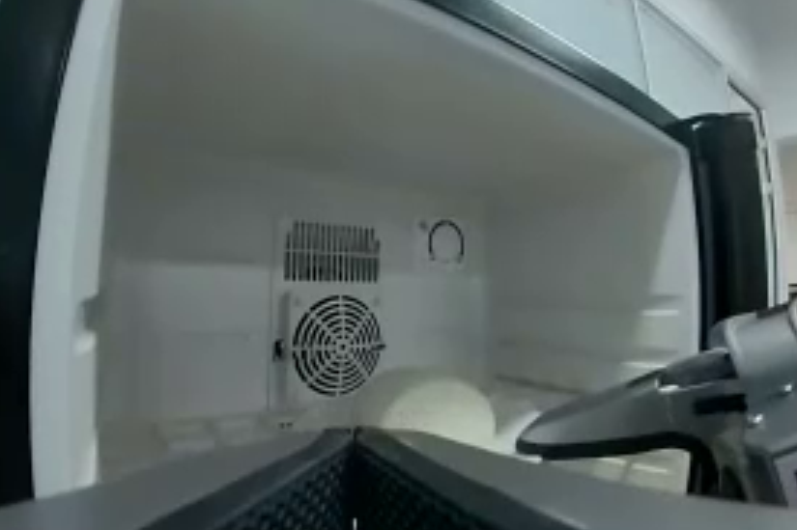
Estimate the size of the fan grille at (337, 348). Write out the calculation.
Real size ≈ 8.0 cm
Edges: (337, 296), (337, 395)
Apparent size = 395 − 296 = 99 px
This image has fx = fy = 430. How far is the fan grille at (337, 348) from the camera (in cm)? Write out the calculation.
Depth = focal length × real size ÷ apparent size = 430 × 8.0 ÷ 99 = 34.7 cm
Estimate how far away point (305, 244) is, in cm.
34.1
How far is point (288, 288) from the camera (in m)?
0.329
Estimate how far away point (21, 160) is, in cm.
8.4
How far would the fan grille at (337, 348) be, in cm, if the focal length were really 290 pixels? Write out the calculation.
Depth = focal length × real size ÷ apparent size = 290 × 8.0 ÷ 99 = 23.4 cm
